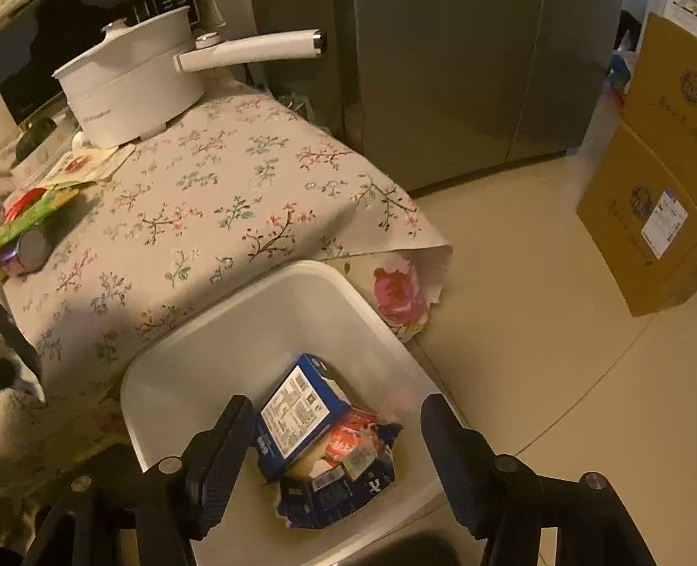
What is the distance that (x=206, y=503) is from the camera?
0.198 ft

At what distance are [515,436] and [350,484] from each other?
284mm

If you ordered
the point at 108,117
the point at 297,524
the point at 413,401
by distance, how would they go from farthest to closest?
the point at 108,117 → the point at 297,524 → the point at 413,401

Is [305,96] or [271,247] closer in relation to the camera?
[271,247]

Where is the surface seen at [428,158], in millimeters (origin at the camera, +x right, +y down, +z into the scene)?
(160, -251, 611)

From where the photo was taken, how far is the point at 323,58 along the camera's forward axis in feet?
1.54

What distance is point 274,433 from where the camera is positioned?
1.245 feet

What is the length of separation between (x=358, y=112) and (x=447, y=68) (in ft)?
0.60

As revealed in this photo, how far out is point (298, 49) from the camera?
12.63 inches

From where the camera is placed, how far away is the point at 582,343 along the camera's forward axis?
49.8 cm

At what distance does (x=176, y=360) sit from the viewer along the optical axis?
0.861ft

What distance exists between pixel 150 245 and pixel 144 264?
0.02 metres

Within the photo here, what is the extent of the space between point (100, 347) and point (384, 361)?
23.1 centimetres

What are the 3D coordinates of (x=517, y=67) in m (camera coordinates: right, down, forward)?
(0.346, -0.452, 0.500)

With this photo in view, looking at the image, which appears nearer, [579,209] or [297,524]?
[297,524]

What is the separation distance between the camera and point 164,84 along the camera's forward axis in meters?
0.35

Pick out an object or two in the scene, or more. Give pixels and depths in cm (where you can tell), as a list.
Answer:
- upright blue box [299, 410]: 37.0 cm
- red wrapper [352, 434]: 36.6 cm
- grey fridge [469, 49]: 43.6 cm
- microwave [86, 33]
- flattened blue carton [336, 490]: 31.1 cm

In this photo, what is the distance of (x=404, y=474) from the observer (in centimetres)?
26.9
